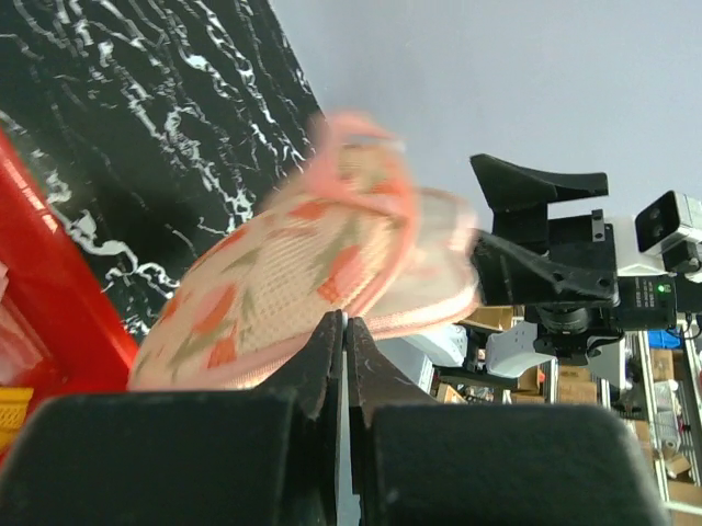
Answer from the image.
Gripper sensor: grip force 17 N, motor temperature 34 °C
The laundry bag at pixel (313, 263) and the point at (158, 285): which of them is farther from the lens?

The point at (158, 285)

Estimate how far from the lens the point at (516, 210) is. Give it in centimetres.

Approximately 39.9 cm

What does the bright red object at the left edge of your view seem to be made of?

It seems to be made of smooth, shiny plastic.

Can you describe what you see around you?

A floral mesh fabric item with pink edging is in front of my gripper, partly blurred, above a black surface with white marble-like veins. A bright red object and a bit of yellow are at the left edge. On the right there is another robot arm, with a plain grey area above it and shelves and boxes in the background.

nearer the camera? the point at (543, 288) or the point at (80, 260)

The point at (80, 260)

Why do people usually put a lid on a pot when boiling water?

A lid keeps heat in, so the water boils faster and uses less energy.

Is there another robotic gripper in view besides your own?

Yes, a second black gripper is visible on the right side.

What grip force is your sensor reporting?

17 N

